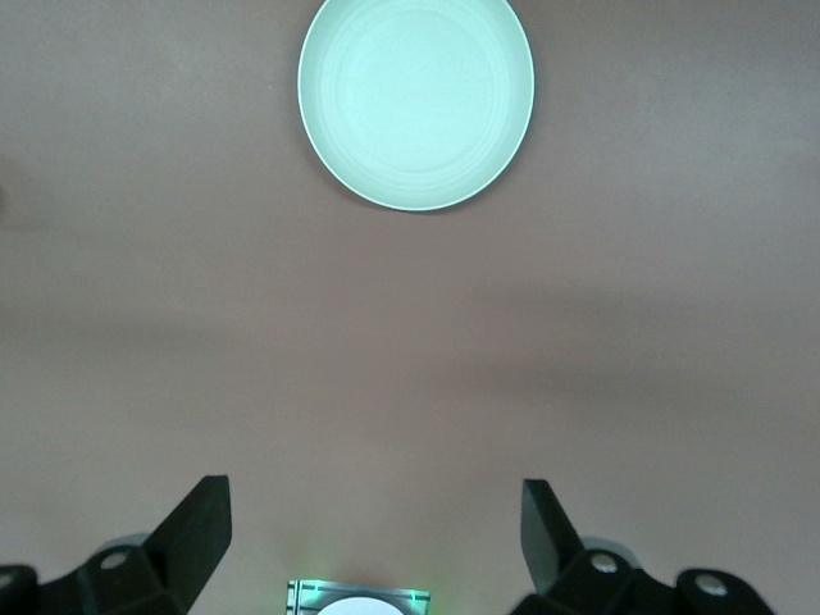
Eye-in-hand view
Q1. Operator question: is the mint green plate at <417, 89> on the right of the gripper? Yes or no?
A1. Yes

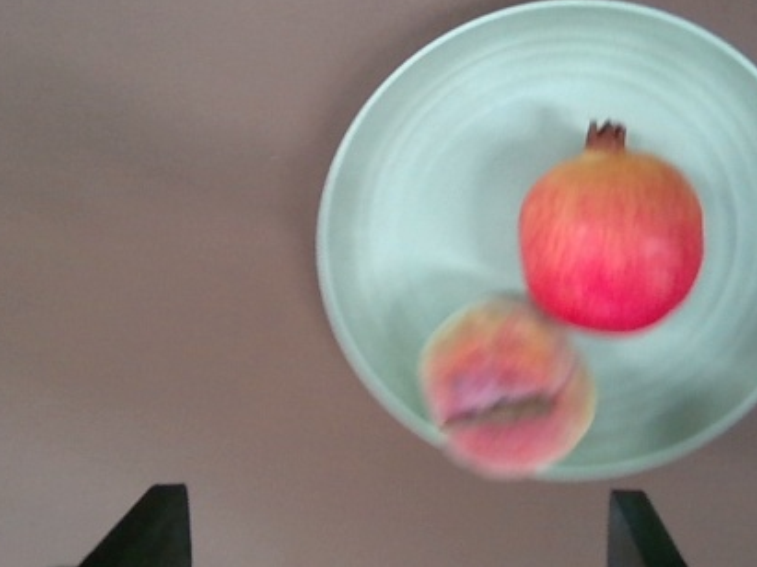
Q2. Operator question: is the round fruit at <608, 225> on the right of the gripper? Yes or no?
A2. Yes

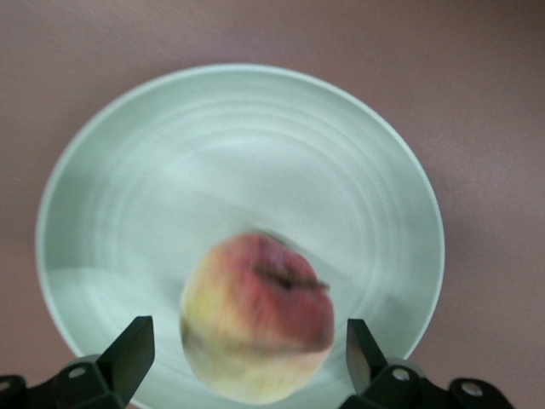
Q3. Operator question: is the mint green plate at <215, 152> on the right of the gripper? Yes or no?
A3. No

